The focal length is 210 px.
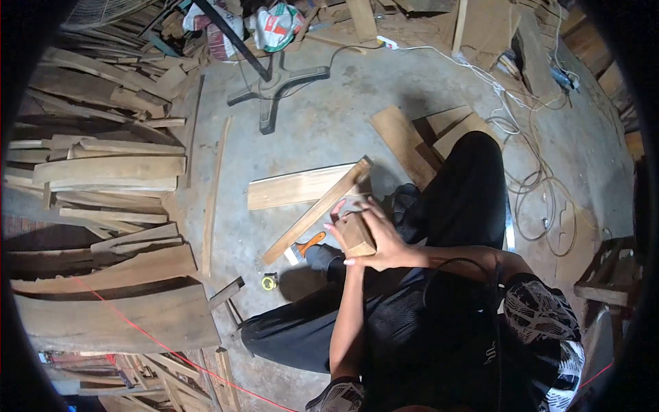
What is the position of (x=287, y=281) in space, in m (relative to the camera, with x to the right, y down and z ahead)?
(-0.165, 0.294, 0.835)

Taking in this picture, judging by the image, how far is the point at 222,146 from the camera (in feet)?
3.326

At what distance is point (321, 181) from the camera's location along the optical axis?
0.839 metres

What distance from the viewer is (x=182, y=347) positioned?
0.677 metres

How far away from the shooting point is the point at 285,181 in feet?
2.841

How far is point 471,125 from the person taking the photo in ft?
2.159

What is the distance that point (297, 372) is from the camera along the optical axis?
2.497 ft

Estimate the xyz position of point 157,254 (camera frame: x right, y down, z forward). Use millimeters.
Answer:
(-868, 228, 811)

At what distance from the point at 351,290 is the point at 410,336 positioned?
6.46 inches

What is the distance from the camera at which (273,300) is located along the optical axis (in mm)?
832

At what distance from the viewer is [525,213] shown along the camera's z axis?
600 mm

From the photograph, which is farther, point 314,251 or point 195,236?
point 195,236

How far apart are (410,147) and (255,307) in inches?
37.06

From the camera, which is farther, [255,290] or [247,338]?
[255,290]

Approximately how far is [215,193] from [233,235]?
0.815 ft

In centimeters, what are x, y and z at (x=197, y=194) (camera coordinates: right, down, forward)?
(-71.7, -8.6, 101.3)

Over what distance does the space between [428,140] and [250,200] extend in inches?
31.07

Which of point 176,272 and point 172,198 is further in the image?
point 172,198

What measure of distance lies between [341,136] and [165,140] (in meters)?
1.109

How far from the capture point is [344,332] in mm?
395

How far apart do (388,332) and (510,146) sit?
3.054 feet

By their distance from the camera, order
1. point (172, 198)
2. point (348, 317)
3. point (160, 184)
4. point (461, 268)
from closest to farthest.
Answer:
point (461, 268), point (348, 317), point (160, 184), point (172, 198)

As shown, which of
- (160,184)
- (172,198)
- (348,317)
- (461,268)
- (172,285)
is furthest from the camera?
(172,198)
